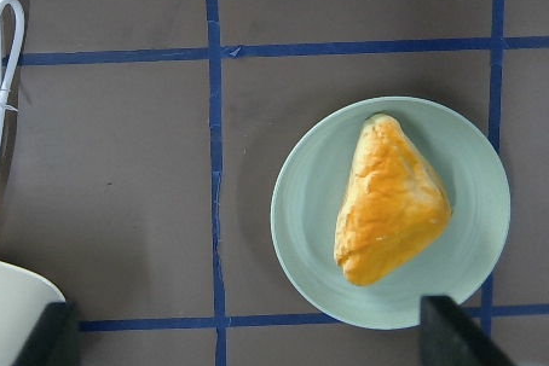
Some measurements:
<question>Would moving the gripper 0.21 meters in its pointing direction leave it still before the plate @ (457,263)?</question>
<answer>yes</answer>
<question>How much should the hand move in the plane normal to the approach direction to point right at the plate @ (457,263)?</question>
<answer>right: 20.4 centimeters / down: 10.5 centimeters</answer>
